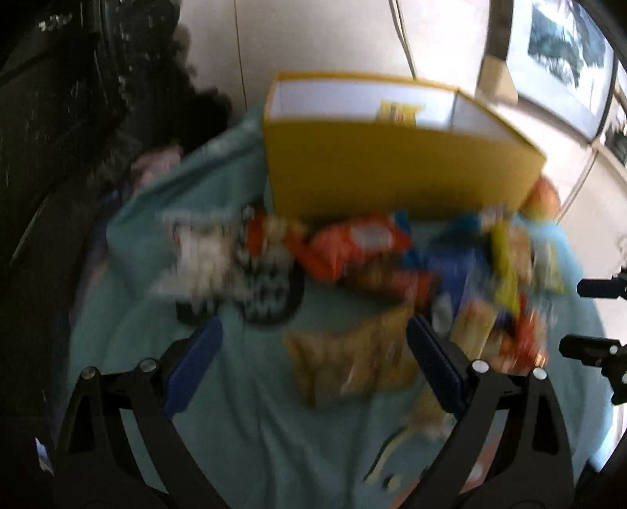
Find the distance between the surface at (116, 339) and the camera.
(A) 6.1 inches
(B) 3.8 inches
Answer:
A
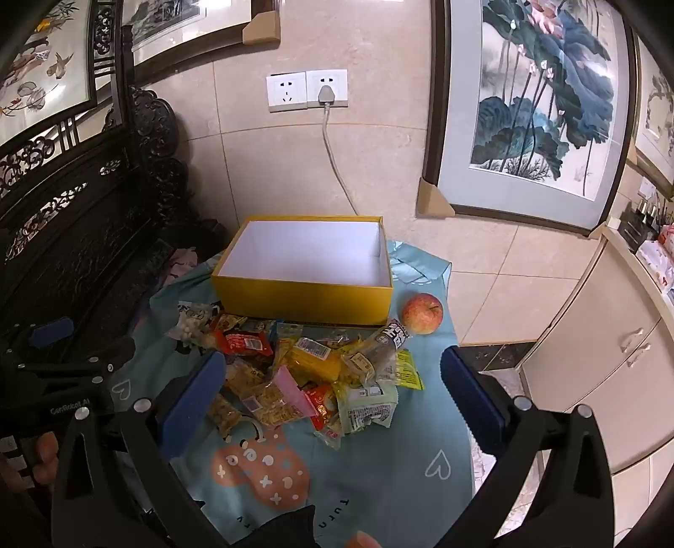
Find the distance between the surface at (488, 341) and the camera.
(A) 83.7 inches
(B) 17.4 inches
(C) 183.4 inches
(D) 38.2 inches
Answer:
D
